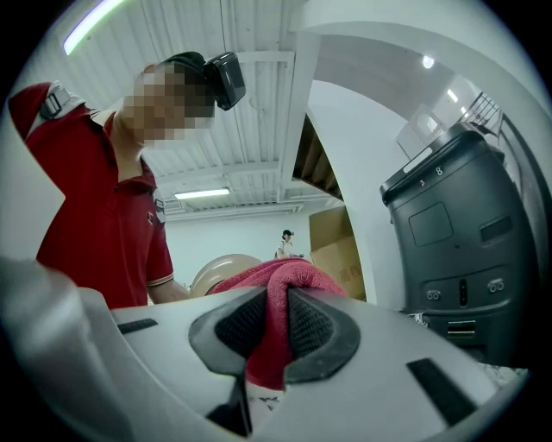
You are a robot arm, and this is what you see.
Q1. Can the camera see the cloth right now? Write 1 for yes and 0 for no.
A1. 1

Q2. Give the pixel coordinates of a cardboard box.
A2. (x=332, y=242)

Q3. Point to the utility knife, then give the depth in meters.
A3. I can't find the utility knife in this picture.

